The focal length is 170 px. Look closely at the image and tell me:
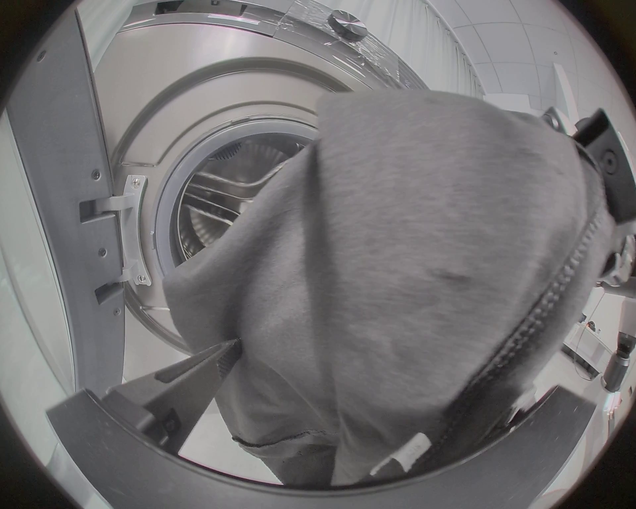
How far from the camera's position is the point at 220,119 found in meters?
0.137

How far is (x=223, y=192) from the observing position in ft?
1.315

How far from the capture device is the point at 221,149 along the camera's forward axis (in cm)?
15.5

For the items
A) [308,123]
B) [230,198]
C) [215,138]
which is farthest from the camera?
[230,198]

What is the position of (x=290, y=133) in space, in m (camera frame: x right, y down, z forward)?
(-0.030, -0.138, 0.171)

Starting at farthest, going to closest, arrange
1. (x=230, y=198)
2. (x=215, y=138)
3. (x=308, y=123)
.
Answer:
1. (x=230, y=198)
2. (x=308, y=123)
3. (x=215, y=138)

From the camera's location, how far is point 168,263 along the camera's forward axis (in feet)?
0.541

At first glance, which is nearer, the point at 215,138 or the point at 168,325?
the point at 215,138

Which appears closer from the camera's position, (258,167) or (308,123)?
(308,123)

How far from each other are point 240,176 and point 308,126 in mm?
302

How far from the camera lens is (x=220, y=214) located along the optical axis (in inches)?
16.60

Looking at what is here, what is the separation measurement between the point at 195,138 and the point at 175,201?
0.228ft

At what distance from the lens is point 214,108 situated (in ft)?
0.426

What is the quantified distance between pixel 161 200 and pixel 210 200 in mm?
298

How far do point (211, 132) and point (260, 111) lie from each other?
2.26 inches

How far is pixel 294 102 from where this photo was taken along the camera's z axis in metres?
0.162

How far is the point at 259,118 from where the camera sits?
0.495ft

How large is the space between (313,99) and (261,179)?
0.301 metres

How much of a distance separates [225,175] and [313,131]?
31.9 centimetres

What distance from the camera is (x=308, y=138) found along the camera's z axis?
184mm

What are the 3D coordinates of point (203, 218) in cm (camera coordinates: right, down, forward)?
(-31.0, -9.6, 41.4)

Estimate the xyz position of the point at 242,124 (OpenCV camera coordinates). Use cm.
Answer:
(-7.8, -13.6, 14.6)
